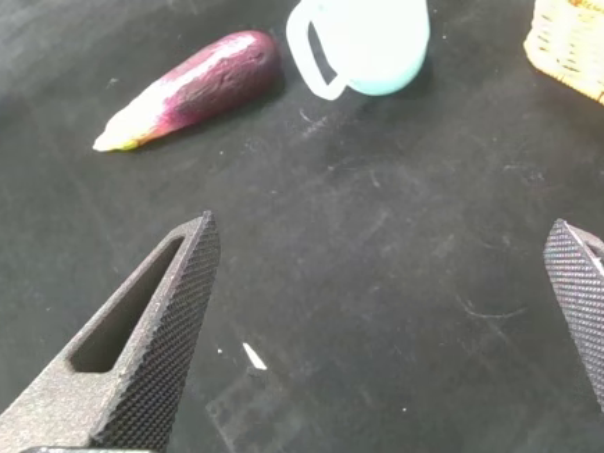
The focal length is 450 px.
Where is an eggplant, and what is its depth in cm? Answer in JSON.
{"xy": [229, 74], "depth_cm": 33.1}
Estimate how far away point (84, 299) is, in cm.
32.5
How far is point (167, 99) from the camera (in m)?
0.337
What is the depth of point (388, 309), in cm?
26.4
